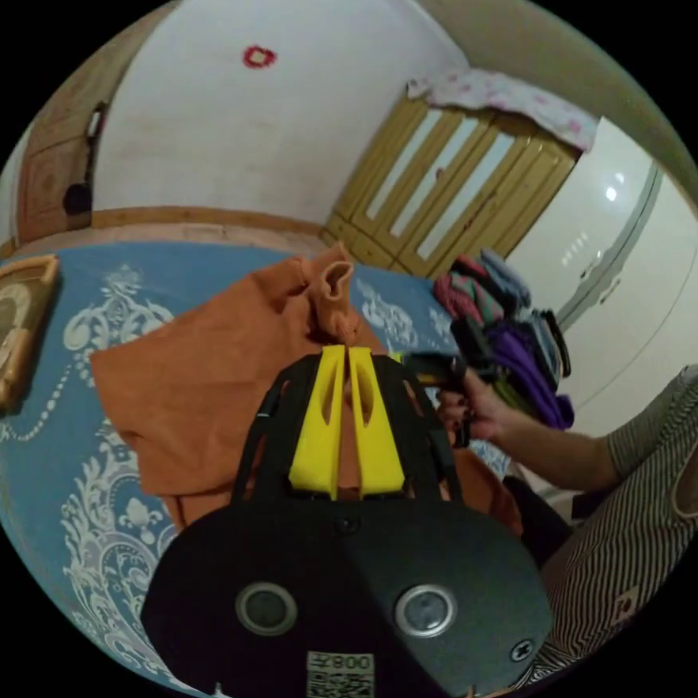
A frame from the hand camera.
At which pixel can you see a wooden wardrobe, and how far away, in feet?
(455, 198), 7ft
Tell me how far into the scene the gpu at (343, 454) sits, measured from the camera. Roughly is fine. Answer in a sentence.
I can't spot any gpu.
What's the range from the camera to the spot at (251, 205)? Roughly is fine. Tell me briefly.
8ft.
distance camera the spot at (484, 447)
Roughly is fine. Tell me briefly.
Somewhere near 2ft.
